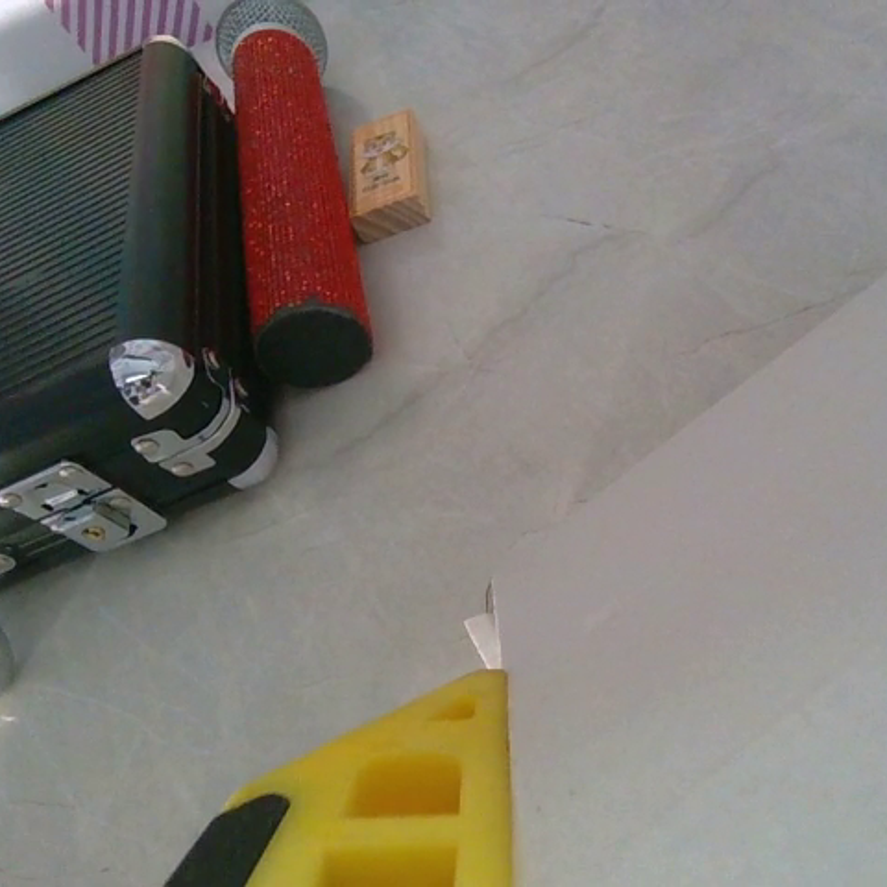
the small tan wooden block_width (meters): 0.031
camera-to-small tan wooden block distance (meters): 0.287
